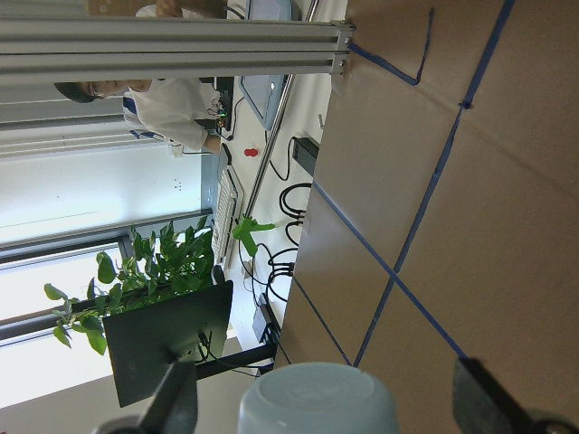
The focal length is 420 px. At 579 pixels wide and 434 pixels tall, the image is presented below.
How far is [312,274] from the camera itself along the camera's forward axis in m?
0.813

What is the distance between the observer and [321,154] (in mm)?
698

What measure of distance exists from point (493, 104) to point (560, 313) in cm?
20.5

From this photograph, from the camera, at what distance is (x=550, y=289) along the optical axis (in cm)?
38.6

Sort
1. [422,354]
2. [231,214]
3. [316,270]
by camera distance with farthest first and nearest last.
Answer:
[231,214] → [316,270] → [422,354]

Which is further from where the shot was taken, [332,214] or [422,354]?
[332,214]

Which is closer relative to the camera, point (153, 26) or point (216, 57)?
point (153, 26)

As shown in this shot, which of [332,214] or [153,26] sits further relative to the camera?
[332,214]

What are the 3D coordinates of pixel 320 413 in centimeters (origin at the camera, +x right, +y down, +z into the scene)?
(0.9, 6.8, 14.2)

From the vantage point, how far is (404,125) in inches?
20.27

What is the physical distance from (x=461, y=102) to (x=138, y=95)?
1.356m

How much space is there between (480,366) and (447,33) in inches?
15.55

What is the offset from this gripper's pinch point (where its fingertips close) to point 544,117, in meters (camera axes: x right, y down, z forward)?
(0.207, -0.144, 0.204)

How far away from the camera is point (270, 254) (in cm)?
116.4

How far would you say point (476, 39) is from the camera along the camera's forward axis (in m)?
0.407

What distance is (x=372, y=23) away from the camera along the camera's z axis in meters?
0.531

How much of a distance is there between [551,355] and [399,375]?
0.261 m

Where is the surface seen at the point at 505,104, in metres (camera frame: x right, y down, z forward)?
(0.198, -0.104, 0.393)

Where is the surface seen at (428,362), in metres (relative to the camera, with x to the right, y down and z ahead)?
(0.178, 0.197, 0.556)

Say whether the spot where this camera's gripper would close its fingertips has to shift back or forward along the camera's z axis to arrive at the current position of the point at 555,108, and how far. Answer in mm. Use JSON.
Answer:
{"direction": "forward", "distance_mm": 194}

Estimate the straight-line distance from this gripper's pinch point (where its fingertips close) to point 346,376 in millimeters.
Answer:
10

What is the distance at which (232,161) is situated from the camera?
131.5 centimetres

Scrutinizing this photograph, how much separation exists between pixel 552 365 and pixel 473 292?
0.101 meters

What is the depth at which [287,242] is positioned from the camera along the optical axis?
3.467ft

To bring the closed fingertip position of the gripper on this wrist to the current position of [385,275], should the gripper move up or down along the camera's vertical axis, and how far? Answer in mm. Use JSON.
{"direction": "down", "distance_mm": 28}

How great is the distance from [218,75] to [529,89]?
340mm

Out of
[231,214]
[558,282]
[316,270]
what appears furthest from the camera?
[231,214]
